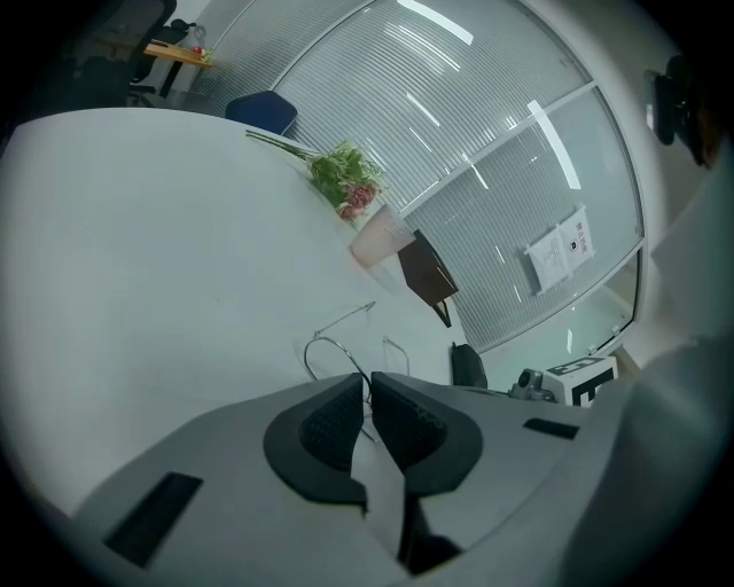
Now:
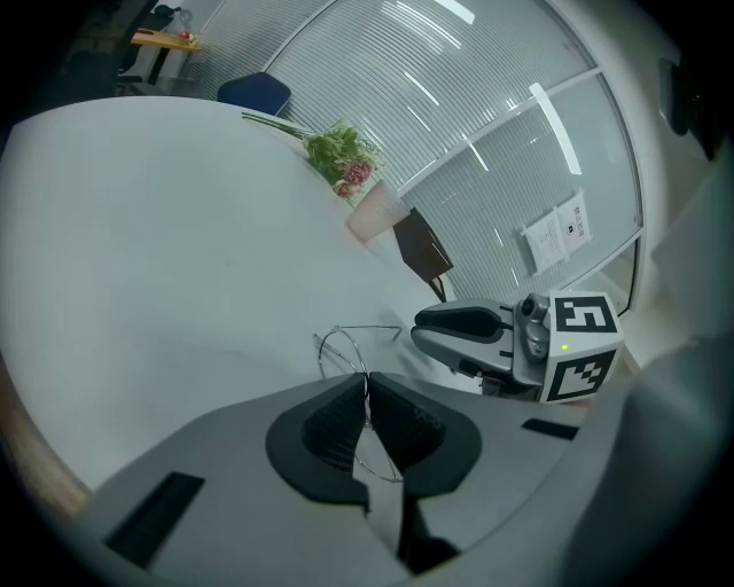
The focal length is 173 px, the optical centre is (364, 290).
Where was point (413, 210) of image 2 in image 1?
[417, 232]
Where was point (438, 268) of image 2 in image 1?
[443, 292]
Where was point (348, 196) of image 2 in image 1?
[351, 219]
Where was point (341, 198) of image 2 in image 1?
[344, 221]
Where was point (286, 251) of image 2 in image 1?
[284, 282]
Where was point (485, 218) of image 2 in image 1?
[488, 238]
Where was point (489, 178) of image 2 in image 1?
[491, 197]
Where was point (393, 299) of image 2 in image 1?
[397, 326]
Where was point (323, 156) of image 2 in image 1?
[327, 178]
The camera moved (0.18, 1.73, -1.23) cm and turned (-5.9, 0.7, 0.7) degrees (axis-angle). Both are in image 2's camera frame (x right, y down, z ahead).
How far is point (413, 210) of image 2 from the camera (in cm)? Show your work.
Match in image 1: (417, 232)
Lens distortion: small
Without the rotation = (417, 232) rotated by (5.9, -0.7, -0.7) degrees = (416, 211)
Shift in x = 416 - 413 = 3 px, too small to triangulate
Depth ~ 51.4 cm
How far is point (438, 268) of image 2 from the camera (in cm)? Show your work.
Match in image 1: (443, 292)
Lens distortion: small
Without the rotation = (443, 292) rotated by (5.9, -0.7, -0.7) degrees = (441, 273)
Shift in y = 273 - 268 = 5 px, too small to triangulate
Depth ~ 46.3 cm
